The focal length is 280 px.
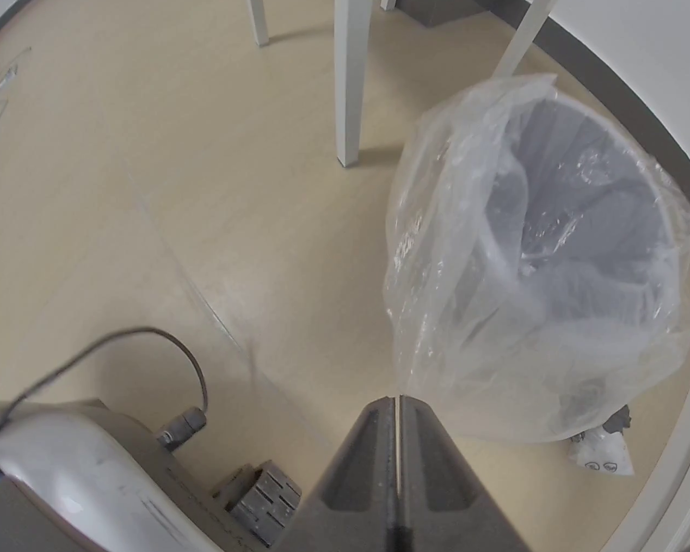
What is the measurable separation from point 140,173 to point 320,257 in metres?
0.363

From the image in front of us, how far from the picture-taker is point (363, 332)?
14.94 inches

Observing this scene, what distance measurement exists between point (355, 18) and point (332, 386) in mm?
411

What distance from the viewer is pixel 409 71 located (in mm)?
476

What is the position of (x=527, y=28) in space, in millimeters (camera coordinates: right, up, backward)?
(279, 402, -291)

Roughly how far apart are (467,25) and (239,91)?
23.67 inches

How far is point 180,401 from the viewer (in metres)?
0.362

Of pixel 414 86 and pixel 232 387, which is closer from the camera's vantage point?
pixel 232 387

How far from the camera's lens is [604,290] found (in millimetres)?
187

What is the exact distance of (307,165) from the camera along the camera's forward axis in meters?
0.429

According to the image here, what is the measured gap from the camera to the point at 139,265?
398 millimetres

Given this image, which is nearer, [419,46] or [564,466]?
[564,466]

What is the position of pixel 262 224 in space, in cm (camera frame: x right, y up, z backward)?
(-12.3, 7.4, -41.0)

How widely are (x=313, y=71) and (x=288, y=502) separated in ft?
2.189

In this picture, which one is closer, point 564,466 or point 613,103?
point 564,466

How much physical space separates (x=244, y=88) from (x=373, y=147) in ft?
0.929

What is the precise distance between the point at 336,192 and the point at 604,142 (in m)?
0.354

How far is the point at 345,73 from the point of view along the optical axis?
0.255 m

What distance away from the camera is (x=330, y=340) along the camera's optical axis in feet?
1.240

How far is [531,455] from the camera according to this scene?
335mm

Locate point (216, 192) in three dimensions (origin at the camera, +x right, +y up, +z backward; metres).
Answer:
(-0.205, 0.127, -0.421)
